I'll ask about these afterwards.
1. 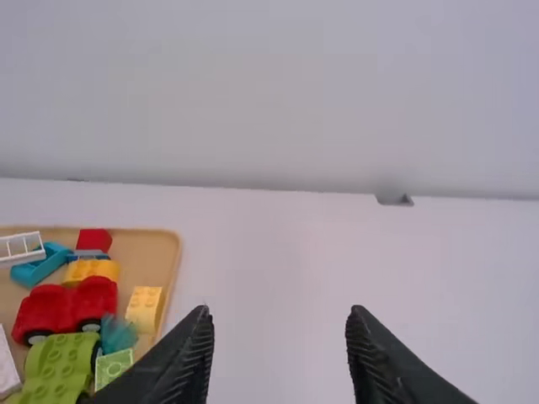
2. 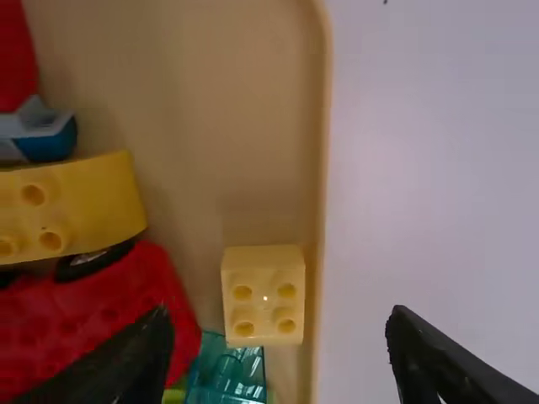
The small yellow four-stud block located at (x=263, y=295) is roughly thirty-two millimetres across.
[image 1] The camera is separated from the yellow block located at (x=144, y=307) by three hundred sixty millimetres.
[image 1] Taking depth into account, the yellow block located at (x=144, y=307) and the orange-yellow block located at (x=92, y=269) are eighty-eight millimetres apart.
